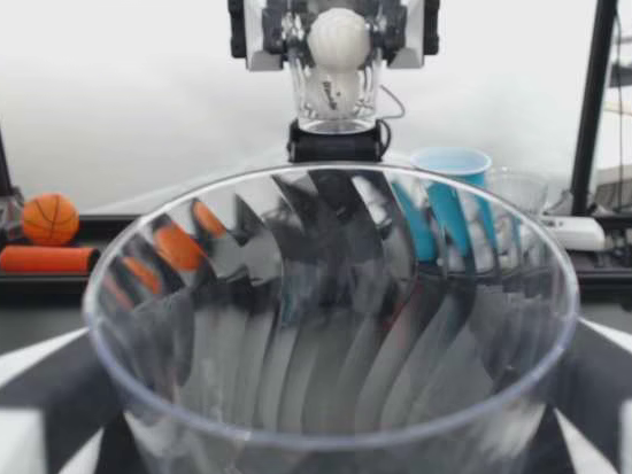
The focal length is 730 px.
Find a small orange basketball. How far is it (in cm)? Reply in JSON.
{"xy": [49, 219], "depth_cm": 88.2}
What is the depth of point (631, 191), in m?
1.05
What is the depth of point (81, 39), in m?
0.91
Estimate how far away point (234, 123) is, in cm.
104.8
